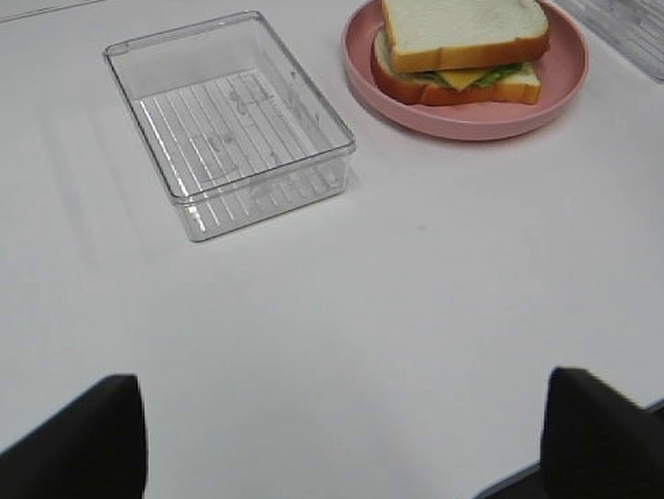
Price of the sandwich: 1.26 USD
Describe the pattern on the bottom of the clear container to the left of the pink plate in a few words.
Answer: parallel straight lines
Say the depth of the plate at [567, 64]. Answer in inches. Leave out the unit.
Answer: 22.7
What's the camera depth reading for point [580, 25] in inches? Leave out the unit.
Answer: 25.6
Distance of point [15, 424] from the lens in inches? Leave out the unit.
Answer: 15.1
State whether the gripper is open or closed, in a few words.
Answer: The gripper is open.
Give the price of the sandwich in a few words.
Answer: 1.26 USD
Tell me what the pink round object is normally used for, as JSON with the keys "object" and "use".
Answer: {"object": "pink plate", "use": "serving food"}
